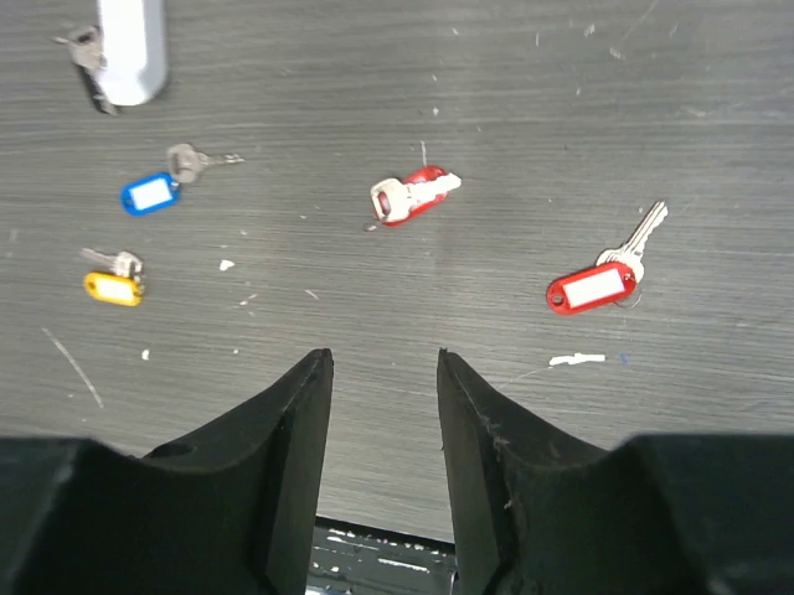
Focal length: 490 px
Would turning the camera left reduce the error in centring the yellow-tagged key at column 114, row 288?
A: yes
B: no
A
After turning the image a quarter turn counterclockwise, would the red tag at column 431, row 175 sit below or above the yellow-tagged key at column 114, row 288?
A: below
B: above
B
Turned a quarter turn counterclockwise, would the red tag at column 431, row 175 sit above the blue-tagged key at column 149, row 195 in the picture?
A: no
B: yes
B
